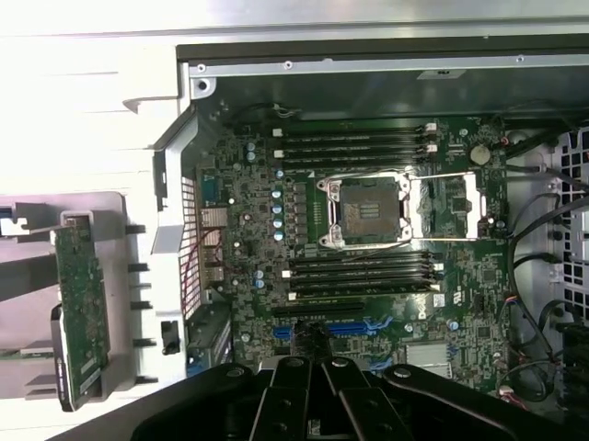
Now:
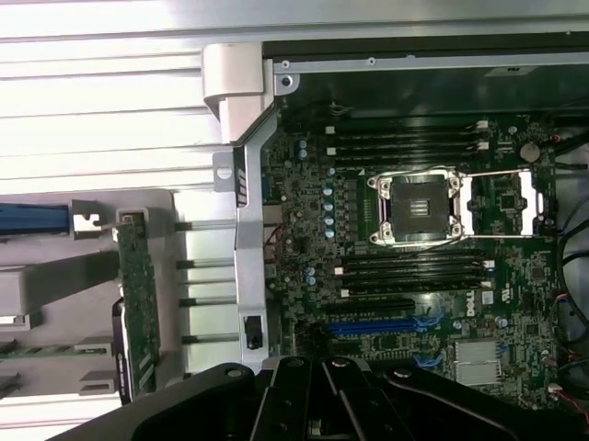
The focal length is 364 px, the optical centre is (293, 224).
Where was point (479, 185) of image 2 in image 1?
[429, 187]
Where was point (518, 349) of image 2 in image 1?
[470, 352]
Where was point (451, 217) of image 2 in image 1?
[401, 219]
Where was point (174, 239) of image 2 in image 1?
[125, 242]
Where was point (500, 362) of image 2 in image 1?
[451, 365]
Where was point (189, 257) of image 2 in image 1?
[141, 260]
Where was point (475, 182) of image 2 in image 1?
[425, 184]
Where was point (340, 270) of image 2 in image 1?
[288, 273]
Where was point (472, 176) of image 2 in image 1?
[421, 179]
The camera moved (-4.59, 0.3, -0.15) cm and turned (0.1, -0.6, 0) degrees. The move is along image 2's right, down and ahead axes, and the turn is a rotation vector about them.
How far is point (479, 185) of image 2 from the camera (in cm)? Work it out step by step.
Same point in image 1: (429, 187)
Lens distortion: small
With the camera's turn undone = (429, 187) rotated by (-0.1, 0.6, 0) degrees = (433, 187)
Parallax in x = 433 - 479 = -46 px
Pixels from centre = 433 - 293 = 140 px
Depth = (focal length × move right - pixels from centre × move ahead) / parallax = (364 × (-4.59) - 140 × (-0.15)) / (-46) = (-1670.76 - (-21)) / (-46) = -1649.76 / (-46) = 35.9 cm
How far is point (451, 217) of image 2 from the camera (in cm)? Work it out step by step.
Same point in image 1: (401, 219)
Lens distortion: small
With the camera's turn undone = (401, 219) rotated by (-0.1, 0.6, 0) degrees = (405, 220)
Parallax in x = 405 - 451 = -46 px
Pixels from centre = 405 - 293 = 112 px
Depth = (focal length × move right - pixels from centre × move ahead) / parallax = (364 × (-4.59) - 112 × (-0.15)) / (-46) = (-1670.76 - (-16.8)) / (-46) = -1653.96 / (-46) = 36.0 cm
